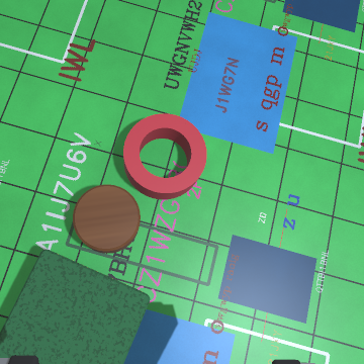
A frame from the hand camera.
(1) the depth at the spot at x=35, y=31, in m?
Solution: 0.275 meters
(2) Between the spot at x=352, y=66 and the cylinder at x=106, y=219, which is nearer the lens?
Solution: The cylinder at x=106, y=219
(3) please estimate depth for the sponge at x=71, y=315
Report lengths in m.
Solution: 0.208 meters
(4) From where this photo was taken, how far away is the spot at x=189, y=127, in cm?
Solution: 25.2 centimeters
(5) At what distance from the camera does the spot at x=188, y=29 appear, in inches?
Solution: 11.4 inches
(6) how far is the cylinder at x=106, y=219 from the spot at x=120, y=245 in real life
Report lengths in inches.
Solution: 0.7 inches
